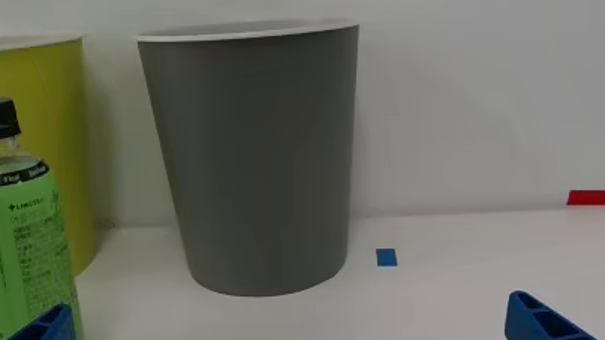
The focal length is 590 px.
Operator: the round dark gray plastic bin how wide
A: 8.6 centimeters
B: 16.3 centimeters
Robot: B
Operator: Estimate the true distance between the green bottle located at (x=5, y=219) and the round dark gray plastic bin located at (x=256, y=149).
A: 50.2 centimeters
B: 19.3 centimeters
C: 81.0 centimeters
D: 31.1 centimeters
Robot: B
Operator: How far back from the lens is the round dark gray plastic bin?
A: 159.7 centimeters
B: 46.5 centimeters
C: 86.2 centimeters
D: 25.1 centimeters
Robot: B
